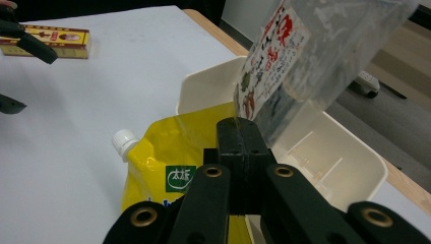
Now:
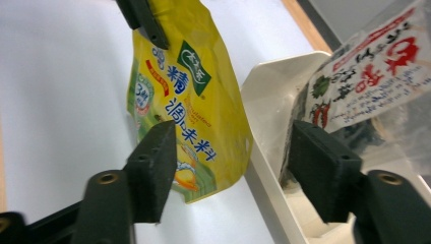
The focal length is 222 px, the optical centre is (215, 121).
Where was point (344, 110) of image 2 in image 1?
[262, 89]
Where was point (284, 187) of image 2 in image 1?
hidden
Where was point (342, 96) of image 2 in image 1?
[259, 79]
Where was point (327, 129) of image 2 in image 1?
[255, 111]
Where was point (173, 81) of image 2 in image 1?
moved
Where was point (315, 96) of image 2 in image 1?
[243, 90]
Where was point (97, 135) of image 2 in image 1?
[36, 188]
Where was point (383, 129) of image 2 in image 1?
[289, 89]
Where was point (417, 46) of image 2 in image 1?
[290, 19]
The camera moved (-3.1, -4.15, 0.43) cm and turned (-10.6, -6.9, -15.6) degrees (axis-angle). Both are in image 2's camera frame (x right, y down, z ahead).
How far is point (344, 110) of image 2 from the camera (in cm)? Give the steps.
Same point in image 1: (262, 89)
Lens distortion: small
With the camera's turn undone = (262, 89) rotated by (10.6, 6.9, 15.6) degrees = (306, 63)
Shift in y = 63 - 110 = -47 px
Pixels from centre = 63 - 121 = -58 px
Depth = (focal length * move down - pixels from centre * move ahead) / shift = (222 * (-4.15) - (-58) * 0.43) / (-47) = (-921.3 - (-24.94)) / (-47) = -896.36 / (-47) = 19.1 cm
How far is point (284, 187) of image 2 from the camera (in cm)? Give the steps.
Same point in image 1: hidden, so can't triangulate
Estimated depth ~ 24.6 cm
